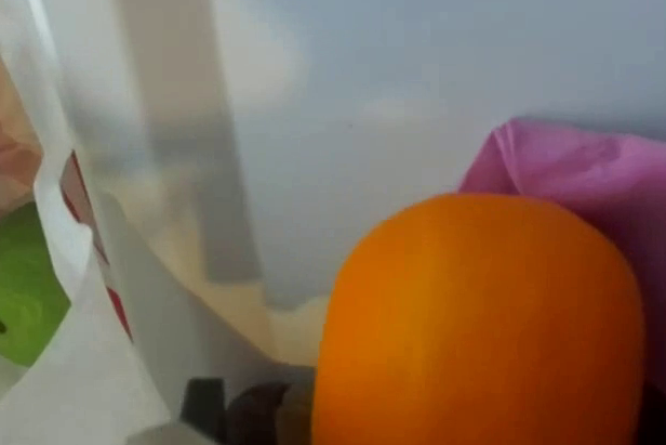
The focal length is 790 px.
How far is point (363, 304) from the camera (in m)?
0.140
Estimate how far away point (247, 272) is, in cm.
21.3
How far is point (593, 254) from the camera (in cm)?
13.3
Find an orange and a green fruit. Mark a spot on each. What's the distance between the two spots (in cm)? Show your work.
Orange: at (484, 326), depth ~ 12.7 cm
Green fruit: at (13, 299), depth ~ 34.1 cm
Gap in the image plane ~ 14.4 cm
Depth gap = 34.1 - 12.7 = 21.4 cm
Straight-line distance = sqrt(gap in the image plane**2 + depth gap**2) = sqrt(14.4**2 + 21.4**2) = 25.8 cm
